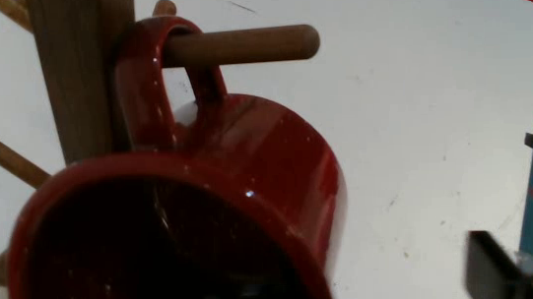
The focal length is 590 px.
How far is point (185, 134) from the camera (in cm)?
18.5
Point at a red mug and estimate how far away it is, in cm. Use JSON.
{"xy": [235, 183], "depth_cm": 15.4}
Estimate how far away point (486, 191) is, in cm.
50.5
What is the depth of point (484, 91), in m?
0.56
